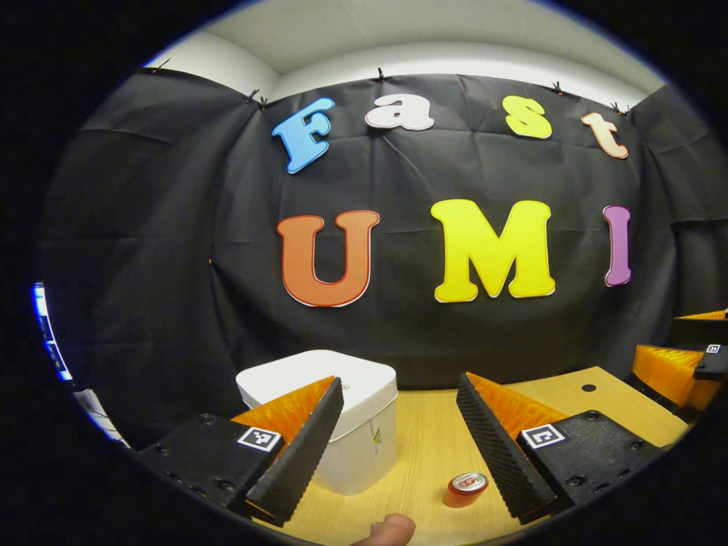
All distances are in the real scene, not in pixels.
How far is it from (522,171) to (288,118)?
842mm

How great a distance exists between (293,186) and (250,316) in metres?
0.483

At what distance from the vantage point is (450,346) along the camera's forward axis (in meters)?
0.585

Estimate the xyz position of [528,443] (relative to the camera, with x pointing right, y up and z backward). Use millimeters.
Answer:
(55, -70, -50)

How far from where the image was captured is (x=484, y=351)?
56.2cm

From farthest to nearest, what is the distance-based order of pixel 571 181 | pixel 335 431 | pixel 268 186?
pixel 268 186, pixel 571 181, pixel 335 431

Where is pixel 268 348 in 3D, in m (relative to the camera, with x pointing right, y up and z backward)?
(-0.326, -0.275, -0.726)

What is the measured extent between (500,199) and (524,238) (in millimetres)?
135

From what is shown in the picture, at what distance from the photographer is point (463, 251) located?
56.2cm

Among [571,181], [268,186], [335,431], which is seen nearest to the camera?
[335,431]

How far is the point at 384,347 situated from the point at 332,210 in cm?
45.5

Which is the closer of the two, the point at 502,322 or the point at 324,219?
the point at 502,322

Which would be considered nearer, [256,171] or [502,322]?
[502,322]

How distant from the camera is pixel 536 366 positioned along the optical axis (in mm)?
536

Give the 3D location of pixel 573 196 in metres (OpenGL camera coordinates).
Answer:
(0.599, 0.272, -0.481)

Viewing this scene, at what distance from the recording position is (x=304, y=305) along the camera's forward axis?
683 mm

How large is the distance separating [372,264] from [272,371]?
0.393 meters

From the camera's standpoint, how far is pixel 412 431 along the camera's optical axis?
17.65 inches

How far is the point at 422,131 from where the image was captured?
23.43 inches

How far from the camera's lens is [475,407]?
0.099m

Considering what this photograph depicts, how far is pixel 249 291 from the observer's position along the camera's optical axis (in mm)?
710

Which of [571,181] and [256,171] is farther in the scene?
[256,171]

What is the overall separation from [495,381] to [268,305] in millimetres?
729
